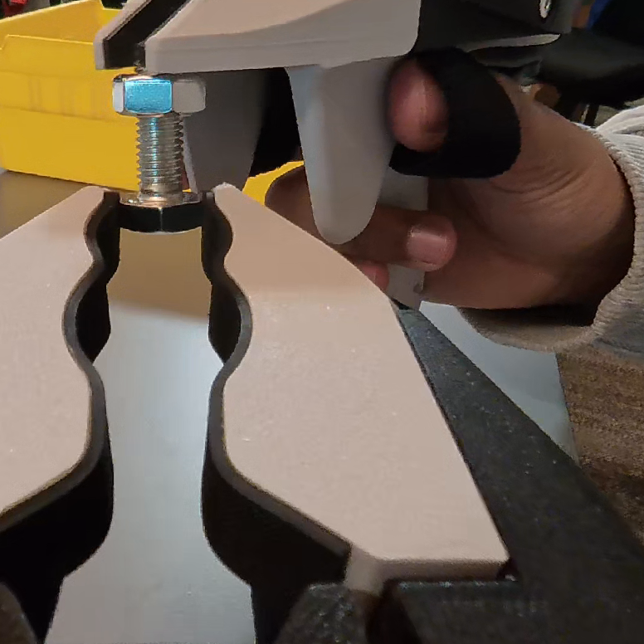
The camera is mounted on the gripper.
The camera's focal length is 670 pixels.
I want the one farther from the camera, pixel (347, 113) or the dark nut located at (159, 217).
pixel (347, 113)
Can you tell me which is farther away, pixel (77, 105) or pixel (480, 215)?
pixel (77, 105)
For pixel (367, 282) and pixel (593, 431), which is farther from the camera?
I think pixel (593, 431).
